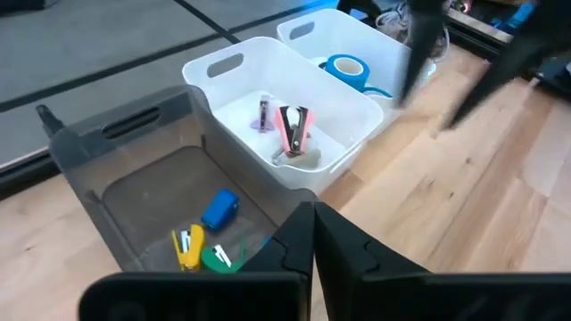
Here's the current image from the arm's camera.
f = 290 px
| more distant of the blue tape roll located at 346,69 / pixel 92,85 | pixel 92,85 |
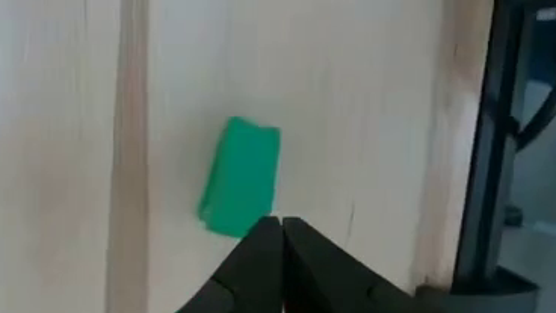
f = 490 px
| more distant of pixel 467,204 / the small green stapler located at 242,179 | pixel 467,204 |
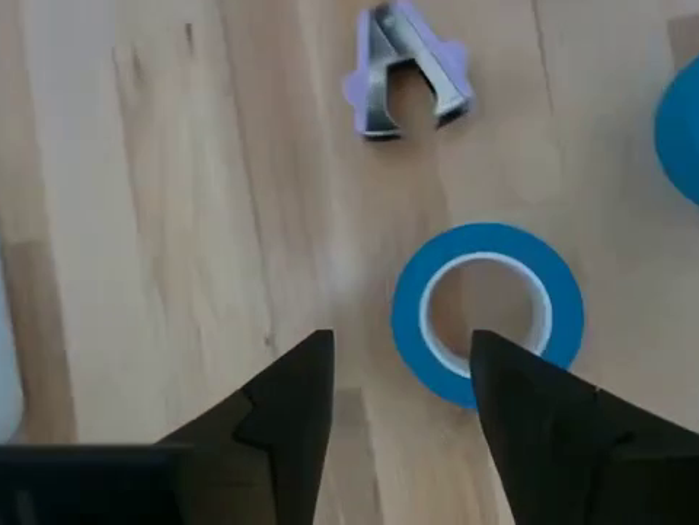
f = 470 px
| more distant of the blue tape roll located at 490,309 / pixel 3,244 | pixel 3,244 |
